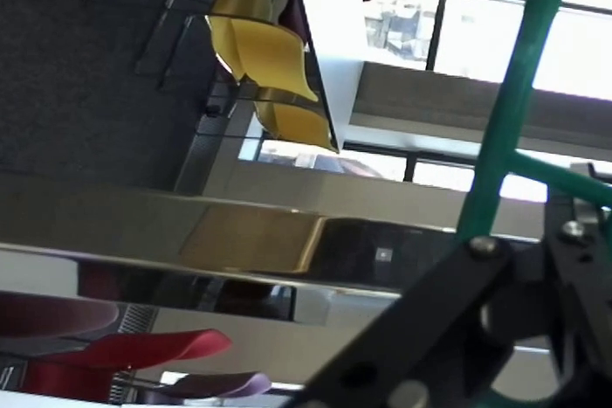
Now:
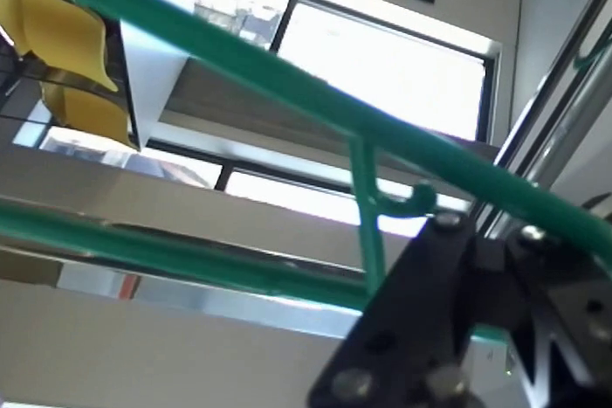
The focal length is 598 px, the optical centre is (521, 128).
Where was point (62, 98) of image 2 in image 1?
[273, 114]
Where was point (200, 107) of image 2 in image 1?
[383, 107]
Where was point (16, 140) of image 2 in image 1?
[240, 155]
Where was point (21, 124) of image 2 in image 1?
[242, 141]
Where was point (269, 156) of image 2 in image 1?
[446, 144]
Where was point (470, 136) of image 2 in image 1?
out of view
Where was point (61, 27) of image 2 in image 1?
[267, 49]
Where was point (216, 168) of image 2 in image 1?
[402, 161]
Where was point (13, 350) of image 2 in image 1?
[268, 337]
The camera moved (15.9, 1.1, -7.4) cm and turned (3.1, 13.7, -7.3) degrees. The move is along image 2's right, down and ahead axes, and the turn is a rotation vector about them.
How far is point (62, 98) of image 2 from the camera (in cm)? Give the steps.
Match in image 1: (273, 114)
Lens distortion: small
Without the rotation = (273, 114) rotated by (-3.1, -13.7, 7.3) degrees = (86, 101)
Shift in x = 86 - 62 = 24 px
Pixels from centre = 86 - 521 = -435 px
Depth = (focal length · move right - pixels from centre · move ahead) / shift = (598 · 15.9 - (-435) · (-7.4)) / 24 = (9508.2 - 3219) / 24 = 6289.2 / 24 = 262.1 cm
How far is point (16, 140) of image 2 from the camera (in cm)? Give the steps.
Match in image 1: (240, 155)
Lens distortion: small
Without the rotation = (240, 155) rotated by (-3.1, -13.7, 7.3) degrees = (35, 143)
Shift in x = 35 - 16 = 19 px
Pixels from centre = 35 - 521 = -486 px
Depth = (focal length · move right - pixels from centre · move ahead) / shift = (598 · 15.9 - (-486) · (-7.4)) / 19 = (9508.2 - 3596.4) / 19 = 5911.8 / 19 = 311.1 cm
